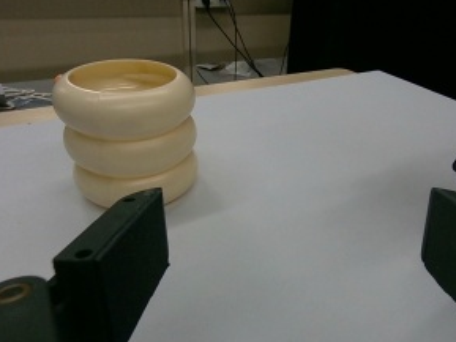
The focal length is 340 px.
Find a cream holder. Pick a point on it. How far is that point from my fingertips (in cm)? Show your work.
Where the fingertips would meet: at (299, 202), depth ≈ 11.2 cm
Cream holder: at (122, 100), depth ≈ 22.4 cm
Ahead = object depth - fingertip depth = 22.4 - 11.2 = 11.2 cm
Right of the fingertips ≈ -10.6 cm
Down from the fingertips ≈ -6.1 cm
Distance = √(ahead² + right² + down²) = √(11.2² + (-10.6)² + (-6.1)²) = 16.6 cm
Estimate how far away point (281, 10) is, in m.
1.837
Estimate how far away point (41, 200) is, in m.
0.275
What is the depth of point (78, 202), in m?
0.278
